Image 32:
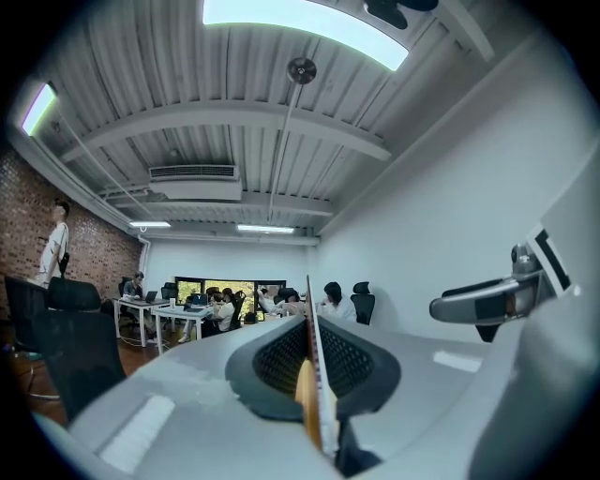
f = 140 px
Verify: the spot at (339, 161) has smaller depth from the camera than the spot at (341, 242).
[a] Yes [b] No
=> a
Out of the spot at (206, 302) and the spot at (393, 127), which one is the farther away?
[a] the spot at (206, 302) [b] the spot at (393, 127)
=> a
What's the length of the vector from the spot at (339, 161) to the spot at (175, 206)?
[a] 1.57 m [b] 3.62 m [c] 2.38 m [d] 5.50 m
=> b
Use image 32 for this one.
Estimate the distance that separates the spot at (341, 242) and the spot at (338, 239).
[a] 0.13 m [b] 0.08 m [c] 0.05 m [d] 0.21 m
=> a
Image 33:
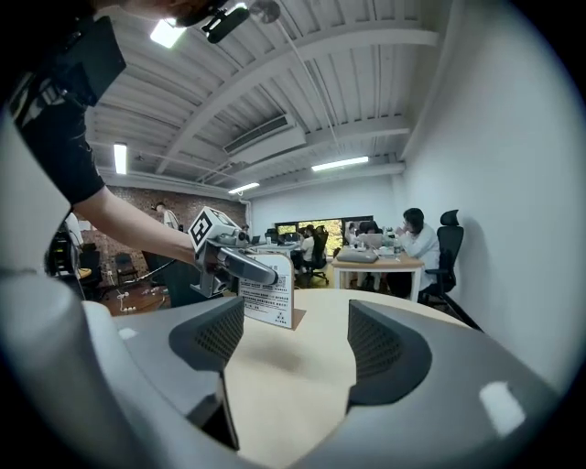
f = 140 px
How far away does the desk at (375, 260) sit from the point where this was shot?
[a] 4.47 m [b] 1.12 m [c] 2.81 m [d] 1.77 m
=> b
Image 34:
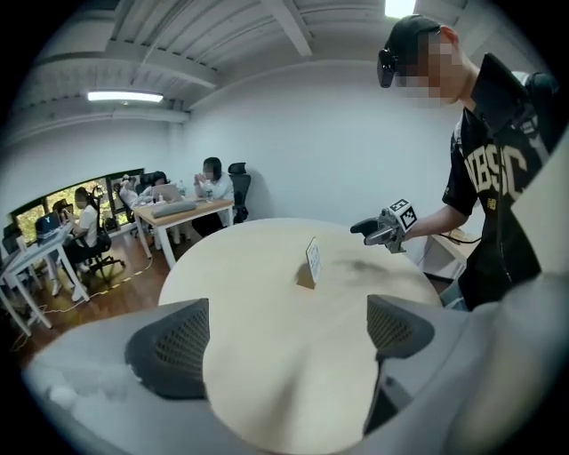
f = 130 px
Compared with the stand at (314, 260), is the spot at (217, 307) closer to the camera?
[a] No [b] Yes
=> b
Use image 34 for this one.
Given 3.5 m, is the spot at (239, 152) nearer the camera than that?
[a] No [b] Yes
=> b
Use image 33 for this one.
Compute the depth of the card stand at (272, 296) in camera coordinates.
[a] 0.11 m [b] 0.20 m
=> b
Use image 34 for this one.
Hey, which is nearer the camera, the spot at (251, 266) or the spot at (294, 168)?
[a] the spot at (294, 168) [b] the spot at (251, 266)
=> b
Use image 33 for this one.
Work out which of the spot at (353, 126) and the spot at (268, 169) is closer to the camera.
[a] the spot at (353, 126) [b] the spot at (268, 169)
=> a
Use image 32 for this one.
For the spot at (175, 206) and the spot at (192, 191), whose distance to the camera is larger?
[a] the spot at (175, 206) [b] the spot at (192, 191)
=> a
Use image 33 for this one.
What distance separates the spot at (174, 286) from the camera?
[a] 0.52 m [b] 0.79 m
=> b
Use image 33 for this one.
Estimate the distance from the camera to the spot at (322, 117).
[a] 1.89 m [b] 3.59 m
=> a
